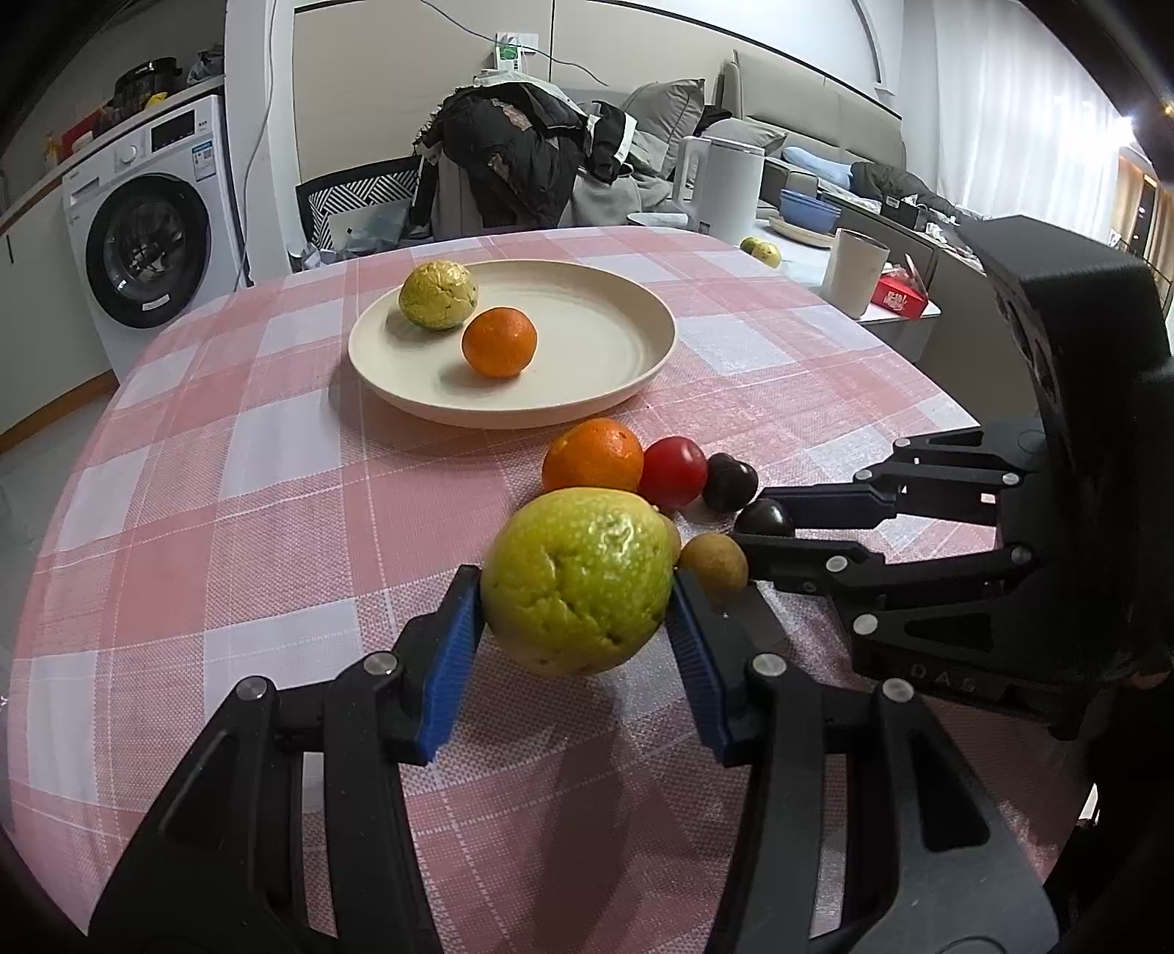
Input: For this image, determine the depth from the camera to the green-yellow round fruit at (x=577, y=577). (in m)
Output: 0.098
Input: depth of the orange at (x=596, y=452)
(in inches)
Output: 6.5
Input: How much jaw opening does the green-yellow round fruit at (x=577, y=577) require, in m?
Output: 0.046
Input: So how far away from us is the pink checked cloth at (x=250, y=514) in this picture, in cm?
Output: 17.2
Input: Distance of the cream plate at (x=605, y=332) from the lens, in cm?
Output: 29.5
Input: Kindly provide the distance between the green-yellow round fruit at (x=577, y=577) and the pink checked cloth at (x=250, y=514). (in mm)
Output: 170
